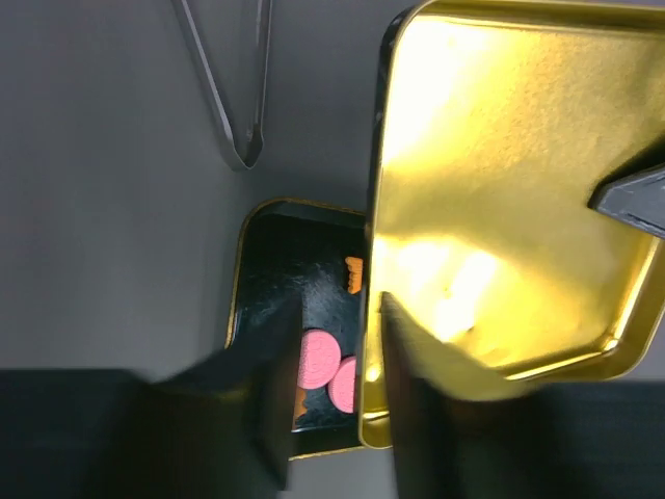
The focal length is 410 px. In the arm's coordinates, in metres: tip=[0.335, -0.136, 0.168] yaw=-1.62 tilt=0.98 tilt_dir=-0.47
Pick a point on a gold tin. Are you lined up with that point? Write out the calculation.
Gold tin: pixel (517, 103)
Spot straight below the gripper: (231, 278)
Gap right in the image ≈ 0.055 m
Gap up in the image ≈ 0.073 m
Image right, in the arm's axes = (cos(yaw), sin(yaw)) = (cos(-1.62), sin(-1.62)) = (-0.049, -0.999)
Image up, in the arm's axes = (-sin(yaw), cos(yaw)) = (0.999, -0.049)
Move = gap right · image right + gap up · image up = 0.055 · (-0.049, -0.999) + 0.073 · (0.999, -0.049) = (0.070, -0.059) m
New position = tip + move = (0.335, -0.136) + (0.070, -0.059) = (0.405, -0.195) m
Length of the move = √(0.070² + (-0.059)²) = 0.092 m
Lined up (within 0.02 m)? 0.092 ≥ 0.02, so no
